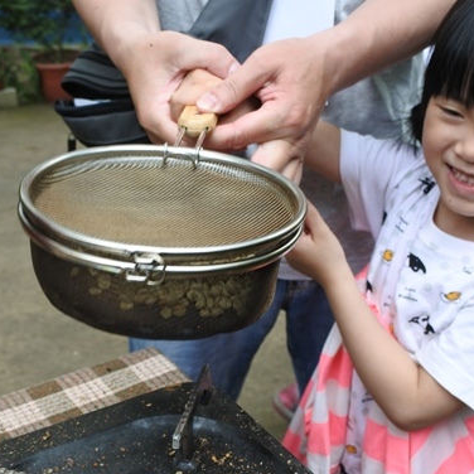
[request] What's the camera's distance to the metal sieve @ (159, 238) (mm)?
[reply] I'd say 647 millimeters.
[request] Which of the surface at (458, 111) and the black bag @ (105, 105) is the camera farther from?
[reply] It would be the black bag @ (105, 105).
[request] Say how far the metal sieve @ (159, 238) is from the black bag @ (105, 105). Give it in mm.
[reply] Best guess: 384 millimeters.
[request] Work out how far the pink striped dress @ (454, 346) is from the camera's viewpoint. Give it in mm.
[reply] Its depth is about 838 millimeters.
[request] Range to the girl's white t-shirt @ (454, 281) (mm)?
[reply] Close to 873 millimeters.
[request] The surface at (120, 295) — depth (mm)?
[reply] Around 631 millimeters.
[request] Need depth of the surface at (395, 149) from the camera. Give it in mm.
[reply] Somewhere near 988 millimeters.
